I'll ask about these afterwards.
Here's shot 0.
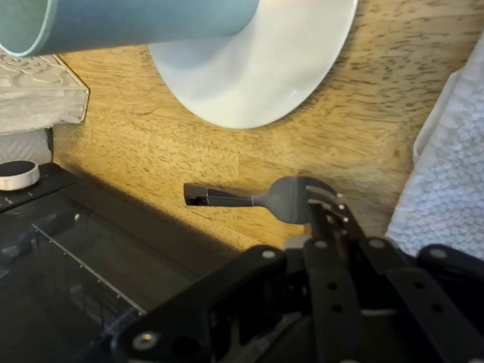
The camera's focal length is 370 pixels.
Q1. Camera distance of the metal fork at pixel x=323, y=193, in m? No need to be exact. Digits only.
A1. 0.18

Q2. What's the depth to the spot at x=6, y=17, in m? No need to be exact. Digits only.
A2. 0.18

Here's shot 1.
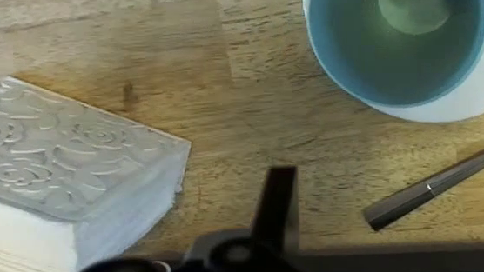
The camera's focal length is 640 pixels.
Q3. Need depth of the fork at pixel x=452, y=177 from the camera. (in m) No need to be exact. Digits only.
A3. 0.44

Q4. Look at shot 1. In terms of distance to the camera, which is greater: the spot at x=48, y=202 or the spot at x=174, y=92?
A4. spot at x=174, y=92

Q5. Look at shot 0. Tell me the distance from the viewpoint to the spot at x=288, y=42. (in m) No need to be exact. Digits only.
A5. 0.22

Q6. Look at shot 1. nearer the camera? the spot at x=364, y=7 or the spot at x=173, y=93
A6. spot at x=364, y=7

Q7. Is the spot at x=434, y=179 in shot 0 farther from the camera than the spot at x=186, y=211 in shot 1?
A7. no

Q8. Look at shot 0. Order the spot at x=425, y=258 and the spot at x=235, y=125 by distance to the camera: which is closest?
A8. spot at x=425, y=258

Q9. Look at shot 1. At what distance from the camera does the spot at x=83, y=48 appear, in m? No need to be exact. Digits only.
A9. 0.51

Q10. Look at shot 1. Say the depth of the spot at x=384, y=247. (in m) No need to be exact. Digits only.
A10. 0.48

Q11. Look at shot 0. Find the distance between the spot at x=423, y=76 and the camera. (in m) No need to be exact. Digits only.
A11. 0.18

